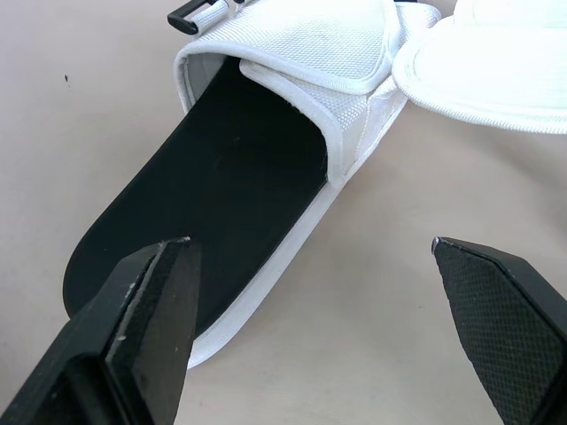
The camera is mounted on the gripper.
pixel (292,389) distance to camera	116 millimeters.
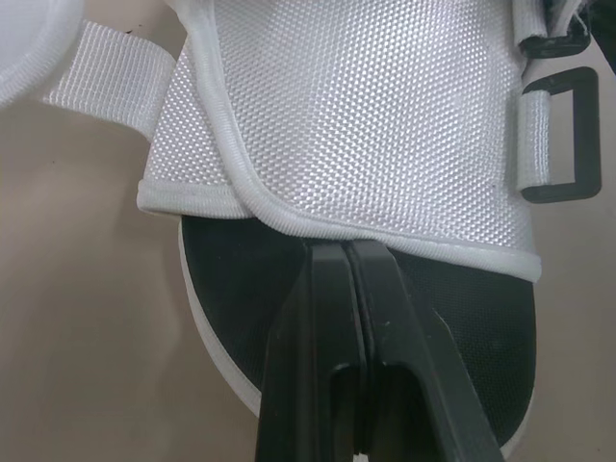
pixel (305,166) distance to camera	94 millimeters.
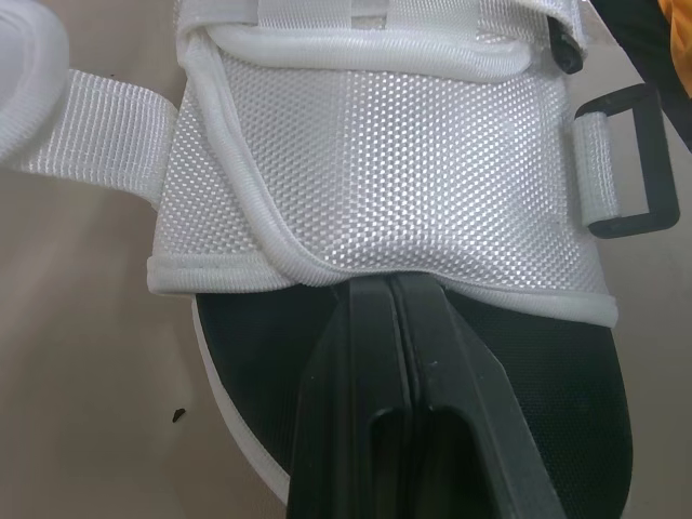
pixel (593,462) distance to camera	92 millimeters.
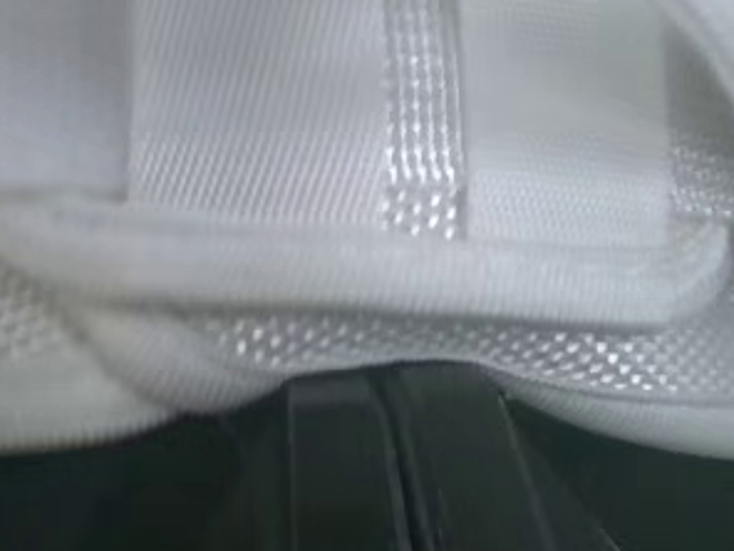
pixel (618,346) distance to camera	93 millimeters.
